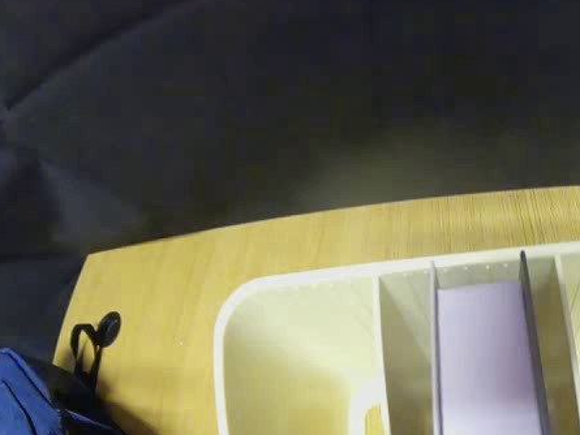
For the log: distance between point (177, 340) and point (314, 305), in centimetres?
around 30.9 centimetres
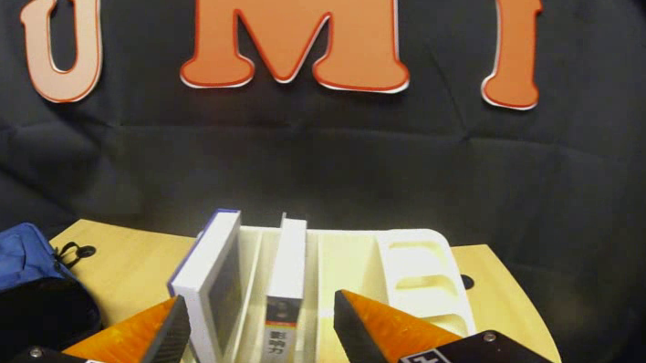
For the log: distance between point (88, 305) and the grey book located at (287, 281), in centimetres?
around 37.9 centimetres
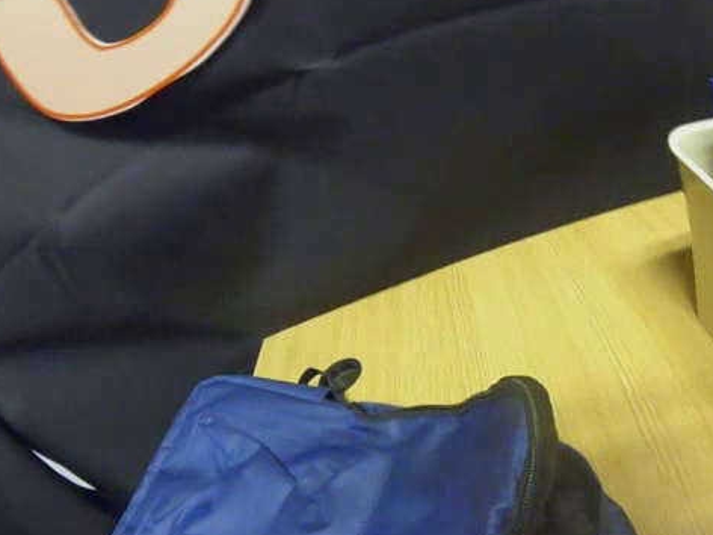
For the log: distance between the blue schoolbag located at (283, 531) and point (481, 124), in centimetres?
around 44.0 centimetres
